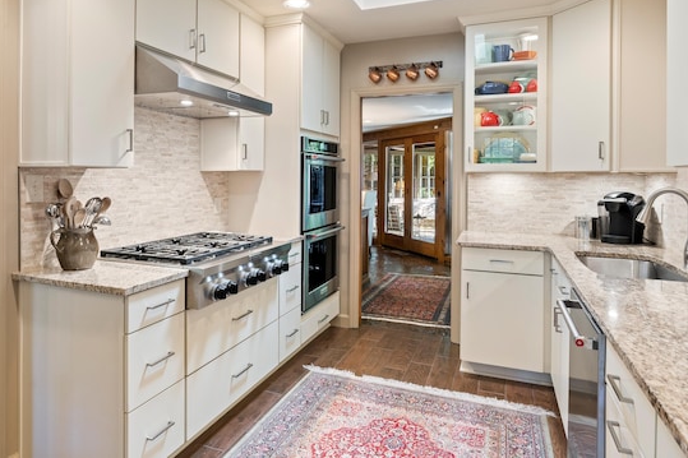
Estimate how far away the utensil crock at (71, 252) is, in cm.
199.8
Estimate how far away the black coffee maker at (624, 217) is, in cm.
279.3
